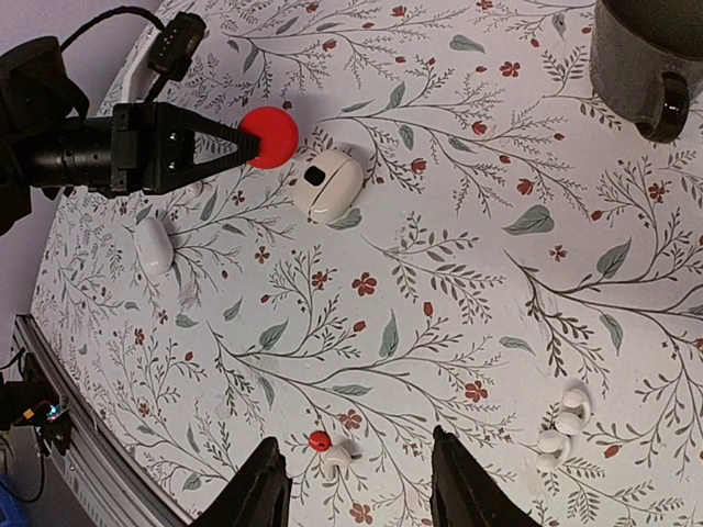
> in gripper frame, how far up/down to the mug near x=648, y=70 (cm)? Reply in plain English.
For the arm to point straight at the mug near x=648, y=70, its up/down shift in gripper coordinates is 12.2 centimeters up.
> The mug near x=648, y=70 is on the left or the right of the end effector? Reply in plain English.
Measured against the claw, the mug near x=648, y=70 lies right.
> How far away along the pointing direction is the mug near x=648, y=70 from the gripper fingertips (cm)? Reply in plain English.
Measured along the approach axis, the fingertips are short of the mug near x=648, y=70 by 11.4 centimeters.
